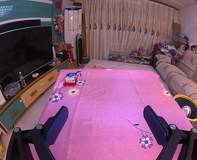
The vector from the red box located at 70,84 to the spot at 85,126 has a length of 260 mm.
The TV cabinet located at 35,91 sits 1249 mm from the camera.
When the red box located at 70,84 and the pink cloth located at 105,103 are compared by distance to the camera, the closer is the pink cloth.
The spot at 178,84 is at a depth of 990 mm.
Between the spot at 36,105 and the spot at 101,133, the greater distance from the camera belongs to the spot at 36,105.
